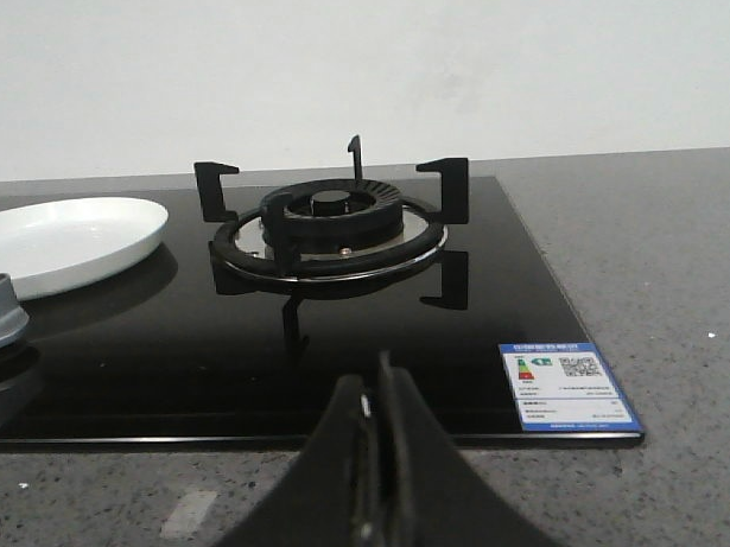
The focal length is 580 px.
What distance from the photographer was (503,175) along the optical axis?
0.626m

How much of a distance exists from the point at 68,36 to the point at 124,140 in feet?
0.417

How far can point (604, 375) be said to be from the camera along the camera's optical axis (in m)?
0.257

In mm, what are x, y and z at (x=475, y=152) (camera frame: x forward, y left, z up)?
(689, -132, 145)

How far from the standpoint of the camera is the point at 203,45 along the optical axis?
0.663m

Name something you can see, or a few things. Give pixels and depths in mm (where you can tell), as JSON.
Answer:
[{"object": "blue energy label", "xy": [566, 383], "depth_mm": 253}, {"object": "black glass hob", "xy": [380, 330]}]

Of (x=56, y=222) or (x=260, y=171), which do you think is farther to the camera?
(x=260, y=171)

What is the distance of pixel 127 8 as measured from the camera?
65.3 cm

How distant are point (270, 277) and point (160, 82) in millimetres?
420

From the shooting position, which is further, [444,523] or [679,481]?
[679,481]

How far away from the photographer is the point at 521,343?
28.8 centimetres

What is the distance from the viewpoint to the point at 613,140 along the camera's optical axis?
67.1 centimetres

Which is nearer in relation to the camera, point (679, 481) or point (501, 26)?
point (679, 481)

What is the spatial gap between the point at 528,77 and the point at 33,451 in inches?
23.35

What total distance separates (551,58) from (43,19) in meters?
0.575

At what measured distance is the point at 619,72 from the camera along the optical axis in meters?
0.640

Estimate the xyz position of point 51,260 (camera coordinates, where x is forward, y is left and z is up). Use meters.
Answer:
(0.451, 0.239, 0.010)

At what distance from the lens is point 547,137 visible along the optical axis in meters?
0.675
